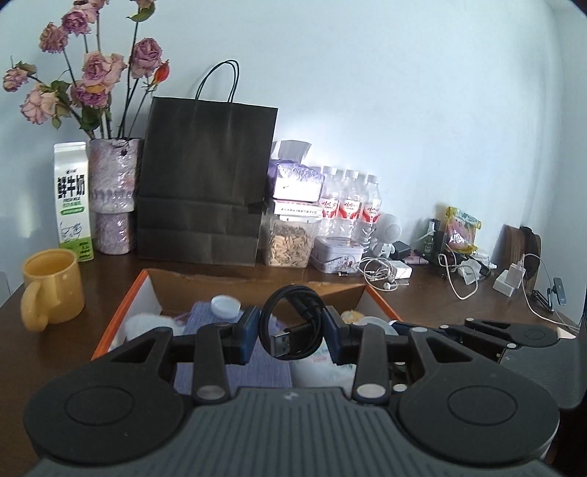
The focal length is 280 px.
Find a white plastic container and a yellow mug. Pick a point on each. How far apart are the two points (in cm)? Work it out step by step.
White plastic container: pixel (333, 254), depth: about 59.2 cm
Yellow mug: pixel (66, 295), depth: about 27.2 cm
Difference across the image: about 39.7 cm
Depth difference = 59.2 - 27.2 = 32.0 cm
Distance = sqrt(difference across the image^2 + depth difference^2) = sqrt(39.7^2 + 32.0^2) = 51.0 cm
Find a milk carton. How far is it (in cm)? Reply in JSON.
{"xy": [72, 209], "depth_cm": 38.9}
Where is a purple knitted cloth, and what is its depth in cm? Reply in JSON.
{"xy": [263, 371], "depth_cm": 20.2}
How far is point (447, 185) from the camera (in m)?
0.779
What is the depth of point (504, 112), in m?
0.749
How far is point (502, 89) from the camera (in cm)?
71.4
